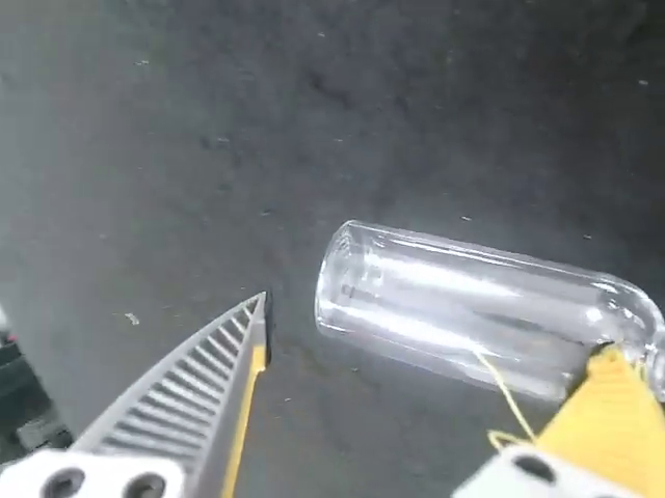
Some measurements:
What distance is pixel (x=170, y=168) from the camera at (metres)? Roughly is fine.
0.20 m
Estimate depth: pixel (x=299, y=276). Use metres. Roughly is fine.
0.18 m
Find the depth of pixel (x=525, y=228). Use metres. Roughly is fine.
0.14 m
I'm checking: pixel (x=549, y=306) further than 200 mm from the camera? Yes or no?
no
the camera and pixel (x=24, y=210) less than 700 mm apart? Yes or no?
yes
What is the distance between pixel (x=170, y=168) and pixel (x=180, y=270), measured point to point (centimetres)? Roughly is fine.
5 cm
